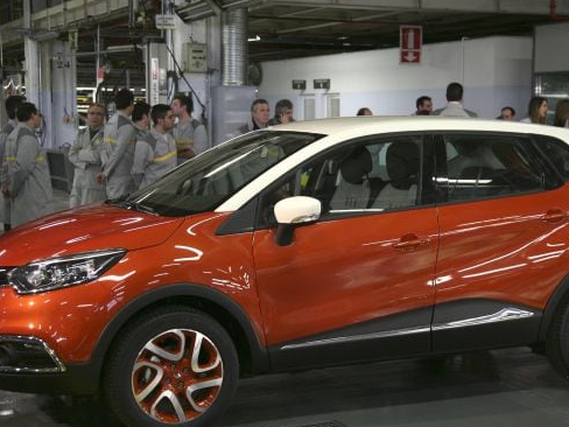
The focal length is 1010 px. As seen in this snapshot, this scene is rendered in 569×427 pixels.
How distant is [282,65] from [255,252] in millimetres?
19767

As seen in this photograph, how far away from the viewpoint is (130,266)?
495 cm

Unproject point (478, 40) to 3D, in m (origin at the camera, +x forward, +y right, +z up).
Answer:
(18.23, 3.50, 3.12)

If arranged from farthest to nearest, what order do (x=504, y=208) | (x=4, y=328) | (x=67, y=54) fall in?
(x=67, y=54)
(x=504, y=208)
(x=4, y=328)

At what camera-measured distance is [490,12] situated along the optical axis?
56.8 ft

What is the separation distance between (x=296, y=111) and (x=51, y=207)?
48.1 feet

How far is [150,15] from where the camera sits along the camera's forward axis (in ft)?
56.2

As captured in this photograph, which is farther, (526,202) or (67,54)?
(67,54)

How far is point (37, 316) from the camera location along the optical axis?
4.83m

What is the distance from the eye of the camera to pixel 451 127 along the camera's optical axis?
586cm

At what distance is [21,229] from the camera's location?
562 centimetres

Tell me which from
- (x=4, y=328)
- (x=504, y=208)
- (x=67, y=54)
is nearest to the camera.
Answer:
(x=4, y=328)

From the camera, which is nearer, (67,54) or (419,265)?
(419,265)

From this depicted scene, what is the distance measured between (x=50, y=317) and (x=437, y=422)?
216 cm

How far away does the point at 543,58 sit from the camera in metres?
17.9

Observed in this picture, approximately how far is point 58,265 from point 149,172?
15.9 feet

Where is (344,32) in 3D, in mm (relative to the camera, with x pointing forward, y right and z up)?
(23568, 1396, 4212)

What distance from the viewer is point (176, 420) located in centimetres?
514

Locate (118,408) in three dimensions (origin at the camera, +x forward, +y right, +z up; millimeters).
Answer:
(5003, -821, -965)

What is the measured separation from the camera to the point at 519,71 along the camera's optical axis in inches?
716

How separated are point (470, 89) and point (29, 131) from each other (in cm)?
1063

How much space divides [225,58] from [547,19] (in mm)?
8047
